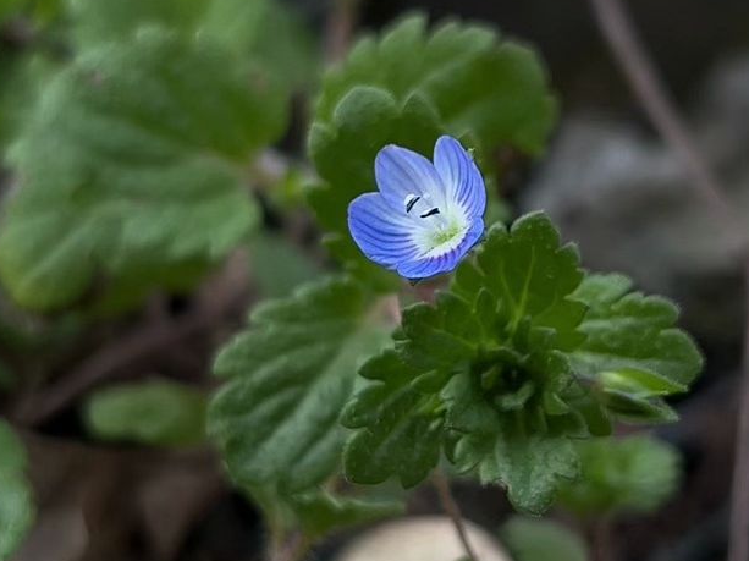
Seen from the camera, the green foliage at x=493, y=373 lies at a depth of 12 cm.
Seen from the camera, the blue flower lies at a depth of 13 cm.
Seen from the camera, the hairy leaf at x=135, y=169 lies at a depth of 15 cm.
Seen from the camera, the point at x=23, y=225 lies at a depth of 16 cm.
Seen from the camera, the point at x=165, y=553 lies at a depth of 16 cm.
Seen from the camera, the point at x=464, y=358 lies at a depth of 12 cm.
